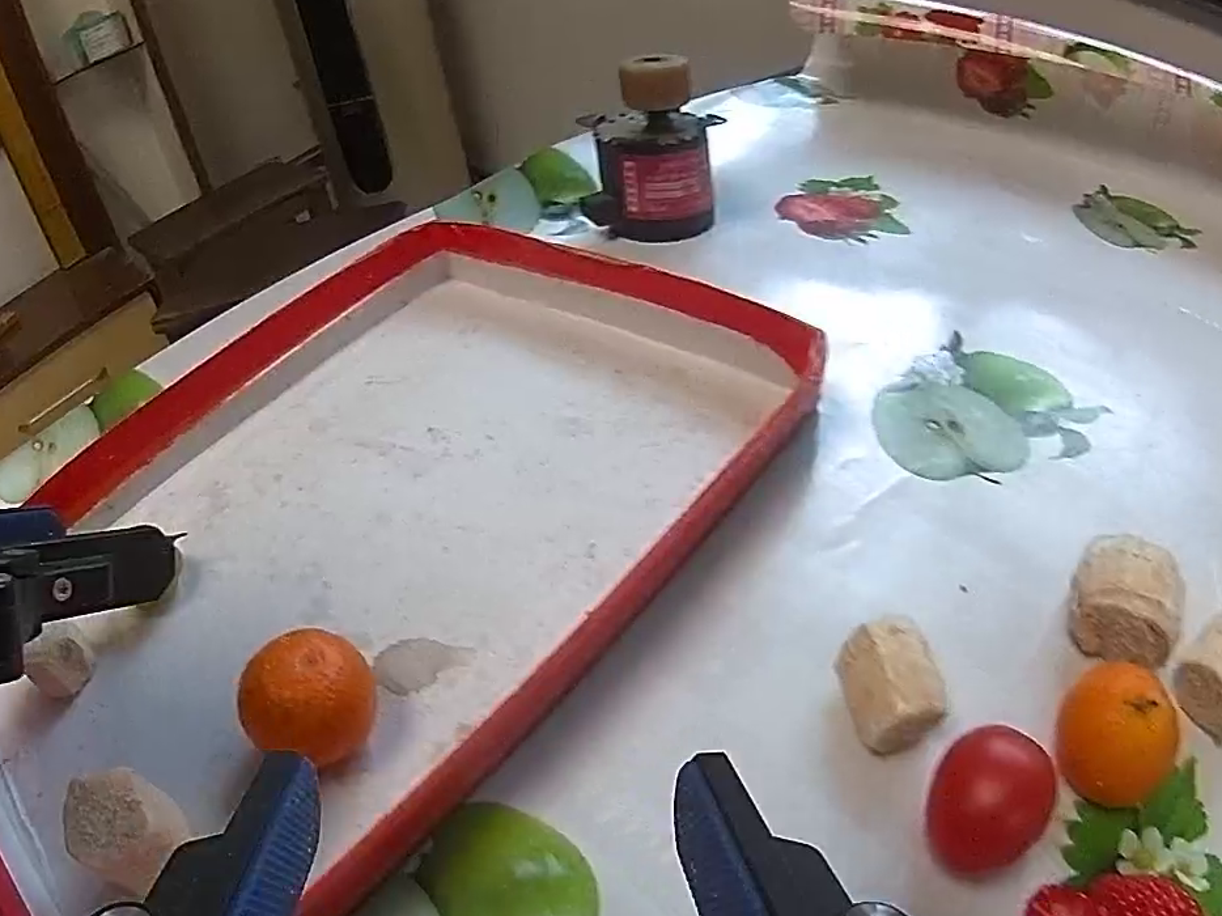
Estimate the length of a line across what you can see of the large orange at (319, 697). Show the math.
True size: about 3.6 cm
Edge pixels: (241, 674), (375, 714)
Size in the image = sqrt((375 - 241)^2 + (714 - 674)^2) = 140 px
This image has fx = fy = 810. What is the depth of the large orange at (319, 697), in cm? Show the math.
Distance from the camera = focal length * true size / size in the image = 810 * 3.6 / 140 = 20.8 cm
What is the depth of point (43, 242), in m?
1.726
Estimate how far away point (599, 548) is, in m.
0.240
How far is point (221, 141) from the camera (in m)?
1.872
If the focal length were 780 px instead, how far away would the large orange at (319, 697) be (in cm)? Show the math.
Distance from the camera = focal length * true size / size in the image = 780 * 3.6 / 140 = 20.1 cm
